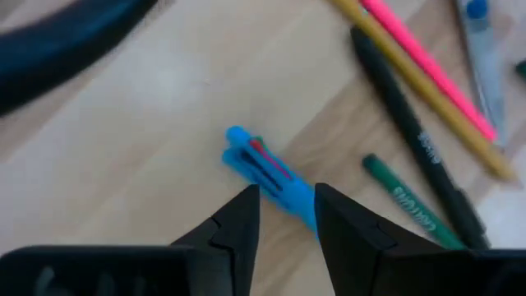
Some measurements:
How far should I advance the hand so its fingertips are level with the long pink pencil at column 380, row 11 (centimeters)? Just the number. 5.2
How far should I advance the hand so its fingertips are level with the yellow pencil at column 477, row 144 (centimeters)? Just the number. 4.0
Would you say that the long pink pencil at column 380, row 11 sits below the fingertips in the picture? no
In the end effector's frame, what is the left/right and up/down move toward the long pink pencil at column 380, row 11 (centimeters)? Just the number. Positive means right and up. +4.8, +7.6
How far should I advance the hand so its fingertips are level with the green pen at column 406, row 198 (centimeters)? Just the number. 2.4
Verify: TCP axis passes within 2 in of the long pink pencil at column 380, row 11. no
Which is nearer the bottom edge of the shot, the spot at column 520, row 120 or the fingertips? the fingertips
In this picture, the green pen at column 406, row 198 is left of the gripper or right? right
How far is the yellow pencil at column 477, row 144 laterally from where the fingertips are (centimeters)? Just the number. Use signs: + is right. +10.6
